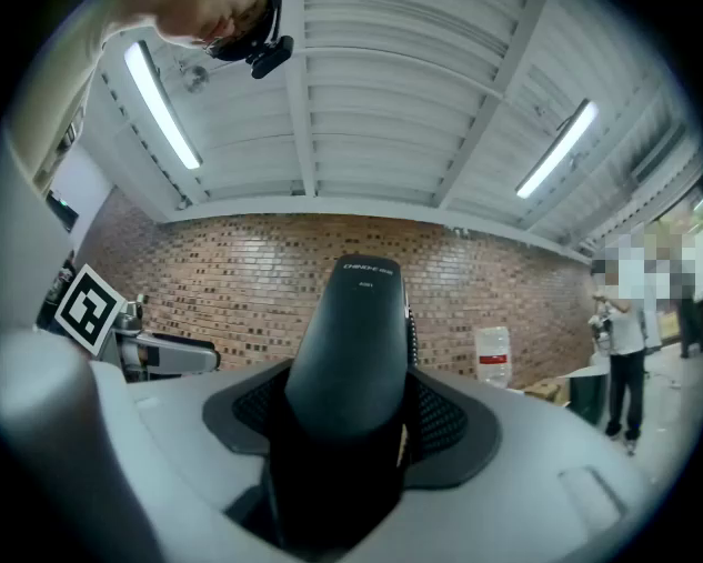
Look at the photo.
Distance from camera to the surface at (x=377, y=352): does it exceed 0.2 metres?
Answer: no
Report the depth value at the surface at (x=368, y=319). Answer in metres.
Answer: around 0.097 metres
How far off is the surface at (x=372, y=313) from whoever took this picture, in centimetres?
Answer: around 9.9 centimetres
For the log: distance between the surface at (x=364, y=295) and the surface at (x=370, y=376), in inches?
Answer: around 1.9 inches
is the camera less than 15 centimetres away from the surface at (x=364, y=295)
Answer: yes
